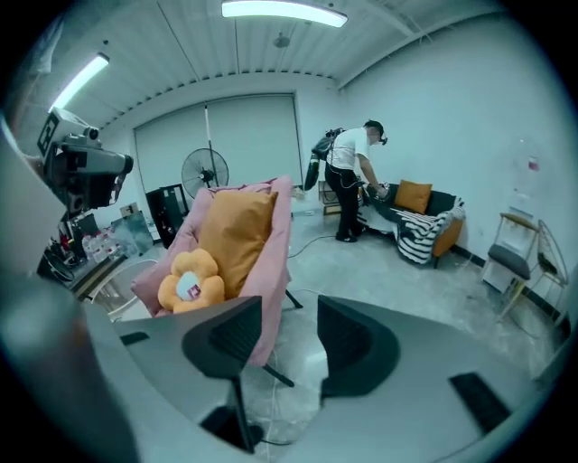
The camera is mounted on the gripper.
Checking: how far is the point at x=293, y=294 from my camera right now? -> about 1.00 metres
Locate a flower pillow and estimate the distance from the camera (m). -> x=189, y=283, 0.43 metres
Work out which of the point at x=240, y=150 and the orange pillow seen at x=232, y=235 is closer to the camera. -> the orange pillow seen at x=232, y=235
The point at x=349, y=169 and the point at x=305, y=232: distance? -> about 1.09 metres
